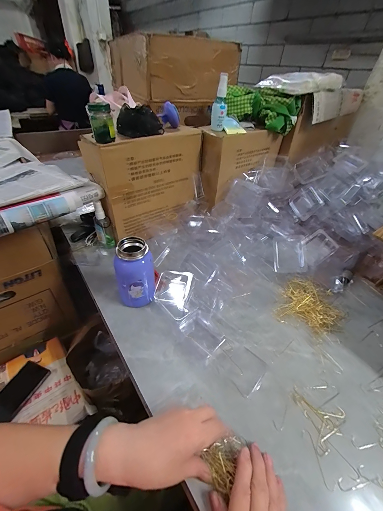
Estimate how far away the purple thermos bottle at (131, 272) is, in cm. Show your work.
Endpoints: (129, 236), (141, 307)
True span ~ 14.4 cm
Span in the image = sqrt((141 - 129)**2 + (307 - 236)**2) = 72 px
Focal length ~ 220 px
Depth = focal length * true span / span in the image = 220 * 14.4 / 72 = 44.0 cm
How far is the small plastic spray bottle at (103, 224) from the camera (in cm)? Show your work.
Endpoints: (97, 201), (109, 248)
True span ~ 12.7 cm
Span in the image = sqrt((109 - 97)**2 + (248 - 201)**2) = 49 px
Depth = focal length * true span / span in the image = 220 * 12.7 / 49 = 57.0 cm
